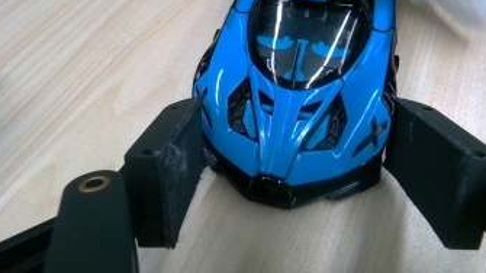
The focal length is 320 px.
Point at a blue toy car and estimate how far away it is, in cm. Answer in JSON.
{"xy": [295, 86], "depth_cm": 9.0}
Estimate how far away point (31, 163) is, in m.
0.119
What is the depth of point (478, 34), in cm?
14.0
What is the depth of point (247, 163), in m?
0.087
